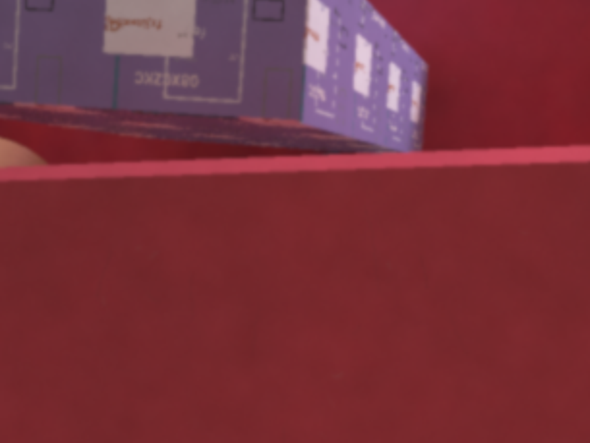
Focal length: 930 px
* **range to pixel (x=474, y=198):** 23 centimetres
* **viewer distance to the box @ (x=113, y=37):** 32 centimetres
* **closer one (pixel (x=382, y=26), pixel (x=548, y=86)):** pixel (x=382, y=26)
* **pixel (x=478, y=124) observed depth:** 61 centimetres
* **estimated depth of pixel (x=163, y=0):** 32 centimetres
* **more distant: pixel (x=18, y=157) or pixel (x=368, y=418):** pixel (x=18, y=157)
* **d(the box @ (x=113, y=37), pixel (x=474, y=198)):** 15 centimetres
* **pixel (x=478, y=124) ↔ pixel (x=548, y=86) distance:** 5 centimetres
